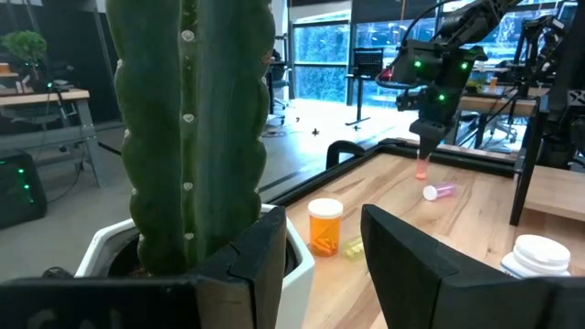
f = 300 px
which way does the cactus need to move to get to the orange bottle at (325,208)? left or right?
right
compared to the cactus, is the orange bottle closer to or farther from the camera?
farther
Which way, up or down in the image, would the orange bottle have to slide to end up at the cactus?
up
